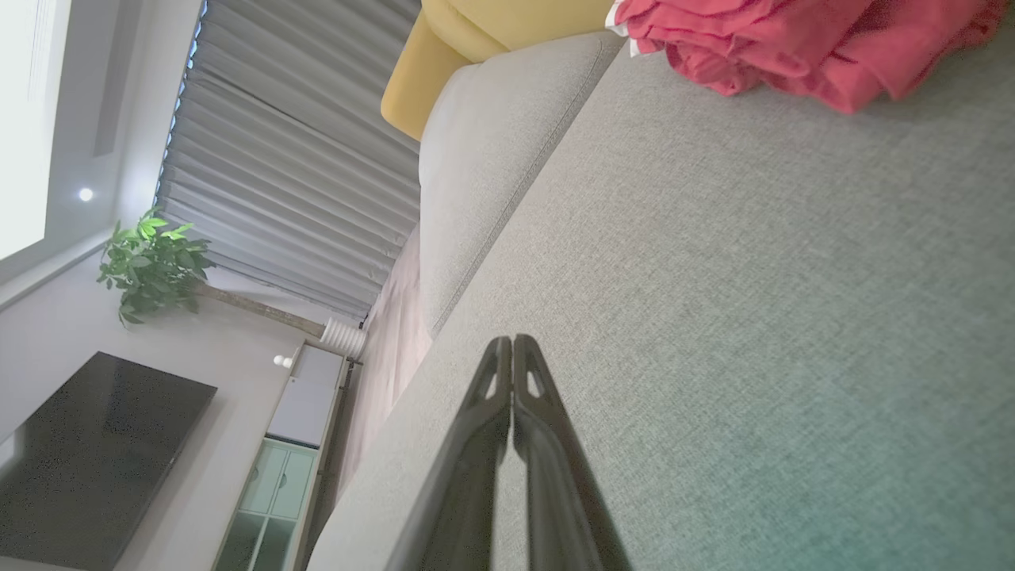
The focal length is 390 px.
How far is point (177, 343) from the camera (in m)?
2.750
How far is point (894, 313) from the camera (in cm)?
10.7
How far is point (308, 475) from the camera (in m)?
2.229
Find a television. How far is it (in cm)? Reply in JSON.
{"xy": [88, 452], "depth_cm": 192.6}
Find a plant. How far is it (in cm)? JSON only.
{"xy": [151, 262], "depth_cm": 283.1}
